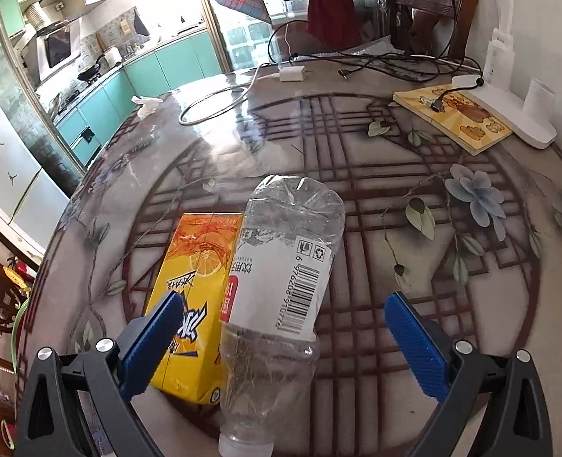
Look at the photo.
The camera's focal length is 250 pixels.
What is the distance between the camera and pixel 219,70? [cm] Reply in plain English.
The z-distance from the camera to pixel 219,70 is 209.0 cm.
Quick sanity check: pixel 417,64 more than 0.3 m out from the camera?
Yes.
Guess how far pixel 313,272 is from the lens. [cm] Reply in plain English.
From the lens, pixel 313,272 is about 12.1 cm away.
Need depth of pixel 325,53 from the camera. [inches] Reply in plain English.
In this image, the depth of pixel 325,53 is roughly 30.0 in.
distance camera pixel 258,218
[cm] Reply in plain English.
The camera is separated from pixel 258,218 by 13.4 cm.
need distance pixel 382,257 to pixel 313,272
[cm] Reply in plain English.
The straight-line distance between pixel 382,257 and pixel 313,272 is 8.3 cm.
